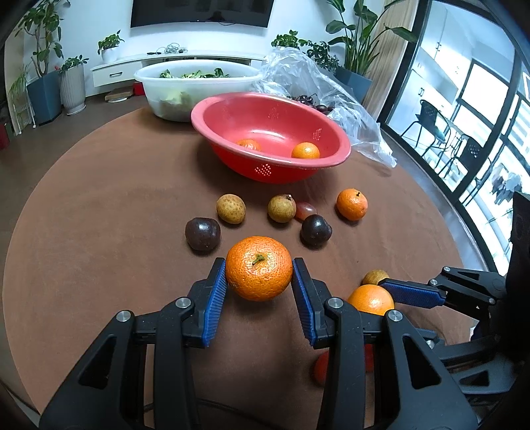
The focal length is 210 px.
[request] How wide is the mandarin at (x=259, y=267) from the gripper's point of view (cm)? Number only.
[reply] 3.7
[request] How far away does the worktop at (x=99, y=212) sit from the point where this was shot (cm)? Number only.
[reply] 16.2
